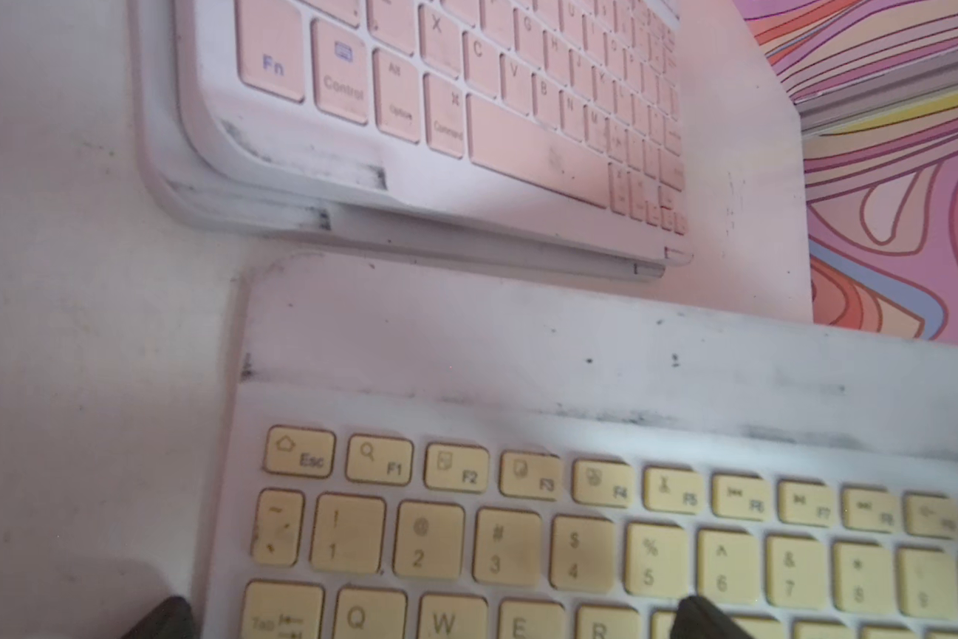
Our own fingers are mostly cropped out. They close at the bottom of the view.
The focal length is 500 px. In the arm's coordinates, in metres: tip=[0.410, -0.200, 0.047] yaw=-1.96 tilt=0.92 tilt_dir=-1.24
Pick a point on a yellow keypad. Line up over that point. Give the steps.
Yellow keypad: at (455, 467)
Where the gripper would land: (401, 614)
Error right in the picture: about 0.011 m
Error up in the picture: about 0.027 m
Picture right, in the arm's axes = (cos(yaw), sin(yaw)) = (cos(-1.96), sin(-1.96)) = (-0.379, -0.925)
Picture up, in the arm's axes = (-sin(yaw), cos(yaw)) = (0.925, -0.379)
Move = error right * picture right + error up * picture up = 0.011 * (-0.379, -0.925) + 0.027 * (0.925, -0.379) = (0.021, -0.020) m
New position = tip + move = (0.410, -0.200) + (0.021, -0.020) = (0.431, -0.220) m
Distance to move = sqrt(0.021^2 + (-0.020)^2) = 0.029 m
Lined up before moving (within 0.02 m)? 0.029 >= 0.02, so no
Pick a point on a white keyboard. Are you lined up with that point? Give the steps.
White keyboard: at (436, 63)
Where the gripper would land: (401, 614)
Error right in the picture: about 0.020 m
Error up in the picture: about 0.124 m
Picture right, in the arm's axes = (cos(yaw), sin(yaw)) = (cos(-1.96), sin(-1.96)) = (-0.379, -0.925)
Picture up, in the arm's axes = (-sin(yaw), cos(yaw)) = (0.925, -0.379)
Move = error right * picture right + error up * picture up = 0.020 * (-0.379, -0.925) + 0.124 * (0.925, -0.379) = (0.107, -0.065) m
New position = tip + move = (0.410, -0.200) + (0.107, -0.065) = (0.517, -0.265) m
Distance to move = sqrt(0.107^2 + (-0.065)^2) = 0.125 m
Lined up (within 0.02 m)? 0.125 >= 0.02, so no
